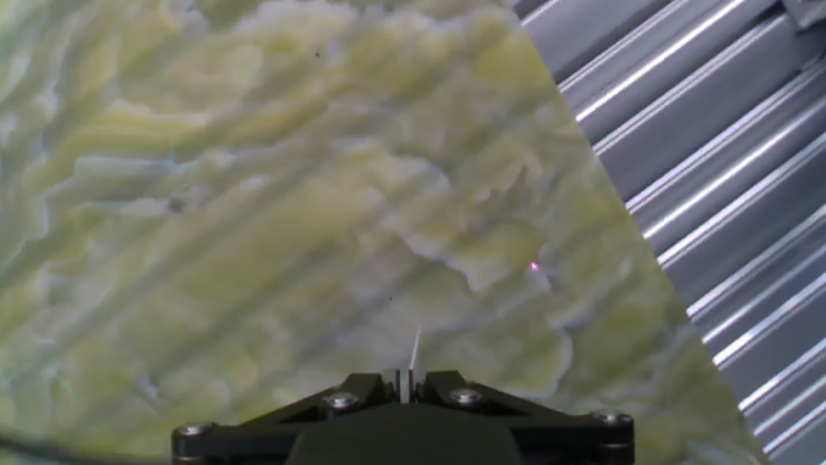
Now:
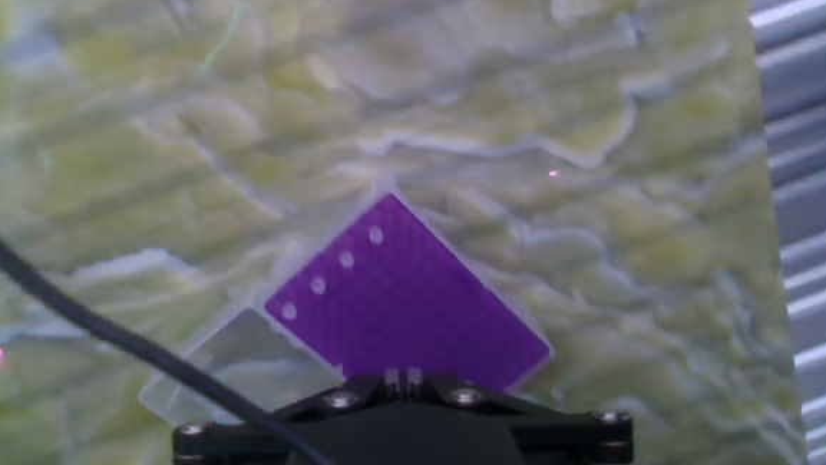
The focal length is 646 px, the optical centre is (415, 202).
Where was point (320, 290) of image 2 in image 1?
out of view
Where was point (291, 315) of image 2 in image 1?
out of view
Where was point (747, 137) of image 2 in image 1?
[675, 327]
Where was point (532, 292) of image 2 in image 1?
out of view
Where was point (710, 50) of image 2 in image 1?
[618, 273]
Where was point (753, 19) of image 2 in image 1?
[646, 236]
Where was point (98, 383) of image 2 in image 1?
out of view
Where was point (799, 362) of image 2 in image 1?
out of view
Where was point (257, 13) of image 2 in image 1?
[220, 374]
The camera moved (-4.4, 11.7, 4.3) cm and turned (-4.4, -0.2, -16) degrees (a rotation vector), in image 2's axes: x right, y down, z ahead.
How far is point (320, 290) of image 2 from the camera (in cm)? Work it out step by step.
Same point in image 1: out of view, so can't triangulate
Estimated depth ≈ 29.2 cm
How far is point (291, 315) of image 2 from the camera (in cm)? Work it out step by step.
Same point in image 1: out of view, so can't triangulate
Estimated depth ≈ 29.3 cm
